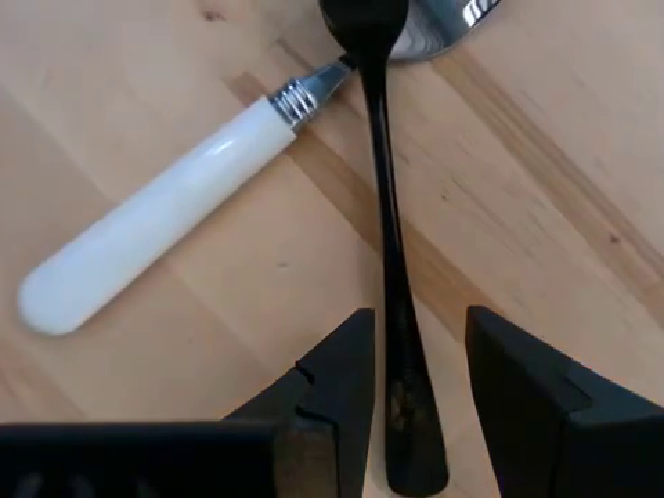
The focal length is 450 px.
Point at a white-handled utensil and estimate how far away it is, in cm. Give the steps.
Location: (150, 228)
Opposite edges: (26, 323), (344, 60)
Size in the image = √((344 − 26)² + (323 − 60)²) = 413 px
Physical size ≈ 11.0 cm
Depth = focal length × physical size ÷ size in the image = 450 × 11.0 ÷ 413 = 12.0 cm
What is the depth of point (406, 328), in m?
0.122
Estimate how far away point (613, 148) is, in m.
0.122
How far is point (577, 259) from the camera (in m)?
0.124
